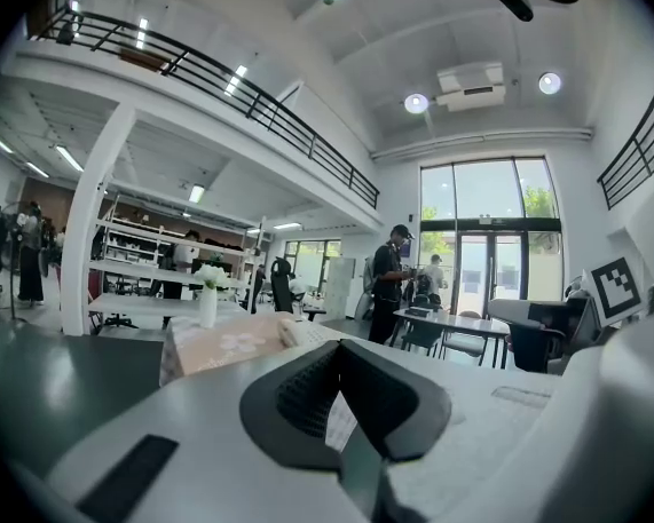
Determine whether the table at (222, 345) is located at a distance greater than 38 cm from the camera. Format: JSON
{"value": true}

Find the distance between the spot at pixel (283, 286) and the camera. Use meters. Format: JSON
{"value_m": 1.570}

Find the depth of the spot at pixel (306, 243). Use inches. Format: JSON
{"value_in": 251.1}

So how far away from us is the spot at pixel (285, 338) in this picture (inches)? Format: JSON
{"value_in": 25.5}

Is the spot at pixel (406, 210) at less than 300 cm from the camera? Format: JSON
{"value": false}

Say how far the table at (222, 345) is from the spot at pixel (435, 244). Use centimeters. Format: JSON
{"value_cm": 462.4}

